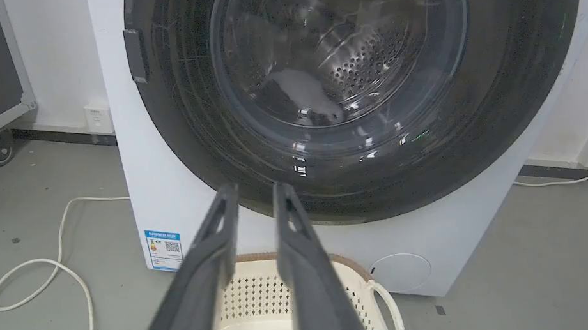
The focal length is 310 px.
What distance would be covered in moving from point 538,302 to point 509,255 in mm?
134

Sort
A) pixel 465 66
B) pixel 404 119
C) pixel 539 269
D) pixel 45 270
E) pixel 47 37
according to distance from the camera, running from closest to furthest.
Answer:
1. pixel 465 66
2. pixel 404 119
3. pixel 45 270
4. pixel 539 269
5. pixel 47 37

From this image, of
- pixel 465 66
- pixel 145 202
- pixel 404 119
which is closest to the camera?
pixel 465 66

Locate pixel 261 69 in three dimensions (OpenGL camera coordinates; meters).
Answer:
(-0.046, 0.135, -0.443)

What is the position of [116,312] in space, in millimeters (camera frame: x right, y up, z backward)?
(-346, -290, -565)

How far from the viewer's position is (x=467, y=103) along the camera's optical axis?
0.39 metres

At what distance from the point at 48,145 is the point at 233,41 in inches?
42.44

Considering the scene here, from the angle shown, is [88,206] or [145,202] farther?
[88,206]

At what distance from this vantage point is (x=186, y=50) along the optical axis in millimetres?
383

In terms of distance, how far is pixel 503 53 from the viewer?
1.184ft

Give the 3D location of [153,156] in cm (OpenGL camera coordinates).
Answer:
(-22.2, 1.4, -47.5)

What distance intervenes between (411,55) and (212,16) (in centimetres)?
26.0

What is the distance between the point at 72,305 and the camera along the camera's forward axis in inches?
22.28

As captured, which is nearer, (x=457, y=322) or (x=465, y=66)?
(x=465, y=66)

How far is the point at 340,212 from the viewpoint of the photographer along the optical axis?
475 millimetres

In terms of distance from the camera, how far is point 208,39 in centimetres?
39.6

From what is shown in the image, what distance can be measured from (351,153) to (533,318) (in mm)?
554

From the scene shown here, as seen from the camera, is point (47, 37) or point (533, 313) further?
point (47, 37)

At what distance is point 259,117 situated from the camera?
471 millimetres

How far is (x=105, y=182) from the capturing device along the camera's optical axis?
3.003ft

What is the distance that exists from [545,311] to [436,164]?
52.4cm

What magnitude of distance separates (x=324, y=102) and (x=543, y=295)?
67.3 cm

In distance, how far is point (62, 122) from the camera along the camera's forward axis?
41.92 inches
